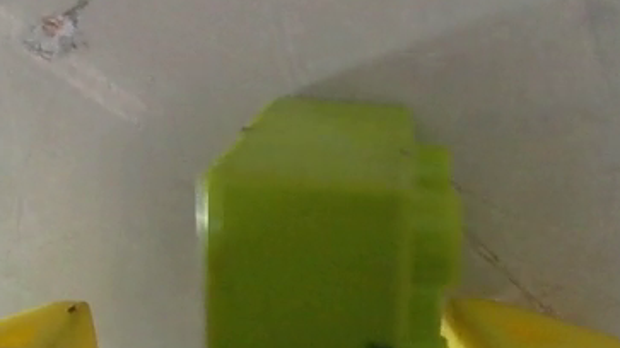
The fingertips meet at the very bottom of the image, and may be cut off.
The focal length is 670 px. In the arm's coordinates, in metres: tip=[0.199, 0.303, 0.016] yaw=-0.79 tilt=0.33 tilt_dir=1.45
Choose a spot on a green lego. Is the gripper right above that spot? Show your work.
Green lego: at (315, 302)
Going straight down, the gripper lands at: (265, 335)
Error right in the image ~ 0.010 m
Error up in the image ~ 0.020 m
Image right, in the arm's axes = (cos(yaw), sin(yaw)) = (cos(-0.79), sin(-0.79)) = (0.704, -0.710)
Image up, in the arm's axes = (-sin(yaw), cos(yaw)) = (0.710, 0.704)
Move = error right * image right + error up * image up = 0.010 * (0.704, -0.710) + 0.020 * (0.710, 0.704) = (0.021, 0.007) m
New position = tip + move = (0.199, 0.303) + (0.021, 0.007) = (0.220, 0.310) m
Length of the move = sqrt(0.021**2 + 0.007**2) = 0.022 m
Lined up (within 0.02 m)? 0.022 >= 0.02, so no
